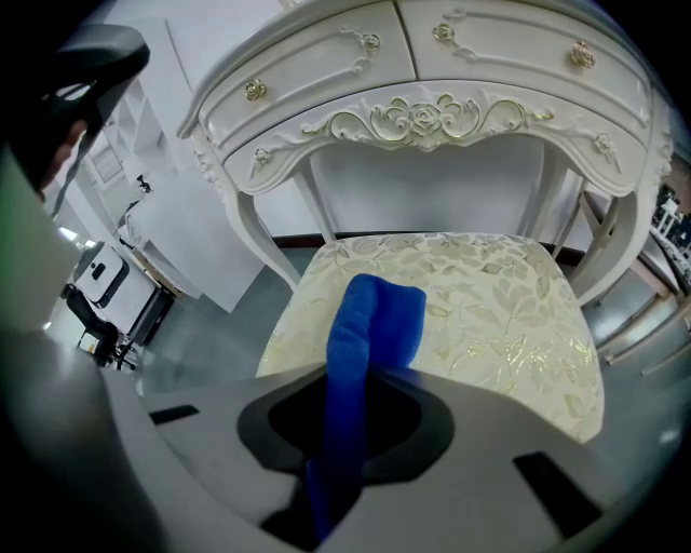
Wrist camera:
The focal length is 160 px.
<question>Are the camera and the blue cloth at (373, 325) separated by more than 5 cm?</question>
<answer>Yes</answer>
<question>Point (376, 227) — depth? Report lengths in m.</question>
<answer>0.768 m</answer>
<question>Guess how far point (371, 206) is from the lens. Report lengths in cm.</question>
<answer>69.1 cm</answer>
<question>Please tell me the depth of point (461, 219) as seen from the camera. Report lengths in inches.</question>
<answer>23.1 in</answer>
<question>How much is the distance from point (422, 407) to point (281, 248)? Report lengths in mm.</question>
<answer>1215 mm</answer>
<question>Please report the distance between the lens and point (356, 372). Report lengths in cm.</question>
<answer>8.5 cm</answer>
